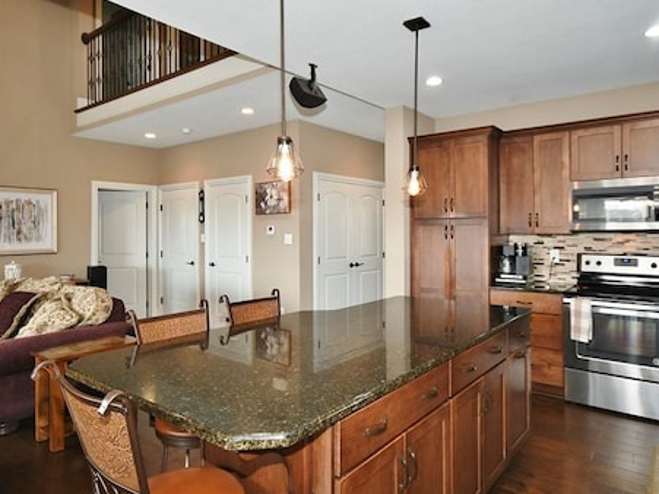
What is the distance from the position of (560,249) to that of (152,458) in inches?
149

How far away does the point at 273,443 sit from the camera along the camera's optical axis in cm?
113

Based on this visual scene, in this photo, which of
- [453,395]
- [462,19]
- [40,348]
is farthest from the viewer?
[40,348]

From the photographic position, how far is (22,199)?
5.60 metres

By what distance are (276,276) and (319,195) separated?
3.57 feet

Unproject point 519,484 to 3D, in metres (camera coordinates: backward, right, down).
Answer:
(-2.55, 1.06, 1.31)

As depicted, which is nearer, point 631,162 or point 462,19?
point 462,19

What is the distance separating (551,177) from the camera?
401cm

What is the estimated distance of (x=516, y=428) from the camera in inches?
104

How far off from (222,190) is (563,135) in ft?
13.2

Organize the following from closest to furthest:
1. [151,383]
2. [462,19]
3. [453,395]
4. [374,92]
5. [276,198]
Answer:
[151,383]
[453,395]
[462,19]
[374,92]
[276,198]

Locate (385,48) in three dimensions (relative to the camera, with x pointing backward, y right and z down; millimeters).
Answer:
(-3031, 384, -1366)

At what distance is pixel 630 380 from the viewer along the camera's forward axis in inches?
136

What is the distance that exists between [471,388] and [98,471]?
1.51 metres

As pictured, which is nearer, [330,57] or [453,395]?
[453,395]

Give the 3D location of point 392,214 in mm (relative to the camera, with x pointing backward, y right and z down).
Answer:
(-4643, 653, -347)

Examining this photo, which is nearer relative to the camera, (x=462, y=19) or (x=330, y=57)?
(x=462, y=19)

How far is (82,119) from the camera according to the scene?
5.83 m

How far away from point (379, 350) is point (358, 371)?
30cm

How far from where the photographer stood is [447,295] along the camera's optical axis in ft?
14.4

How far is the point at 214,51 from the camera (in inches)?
164

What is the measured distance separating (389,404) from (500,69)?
289cm

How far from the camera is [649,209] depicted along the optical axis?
140 inches
